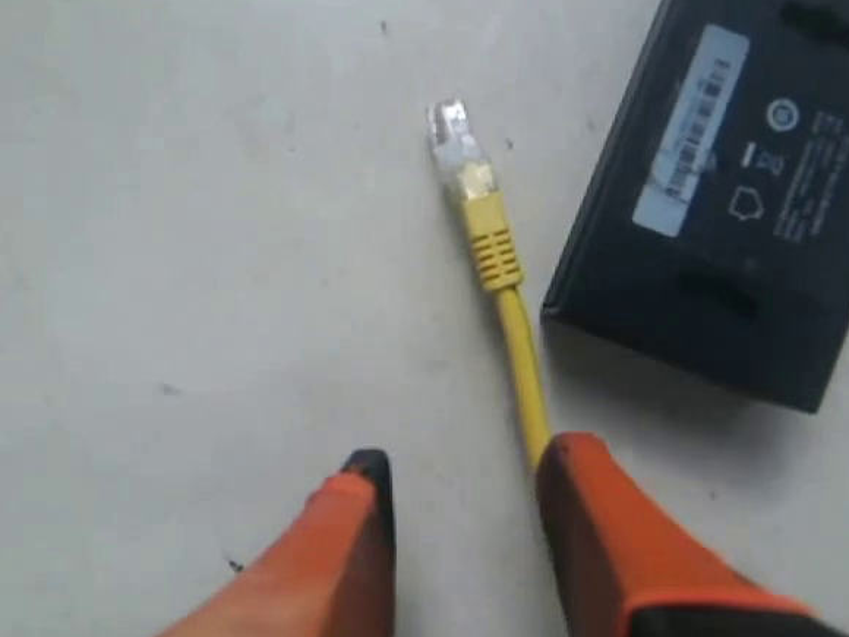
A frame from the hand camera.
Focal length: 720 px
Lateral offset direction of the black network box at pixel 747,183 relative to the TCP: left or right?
Right, that's it.
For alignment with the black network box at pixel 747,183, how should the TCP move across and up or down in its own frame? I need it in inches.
It's 2.1 inches to the right and 1.9 inches up in the gripper's frame.
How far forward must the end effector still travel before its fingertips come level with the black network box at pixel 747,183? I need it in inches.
Roughly 1.5 inches ahead of the tips.
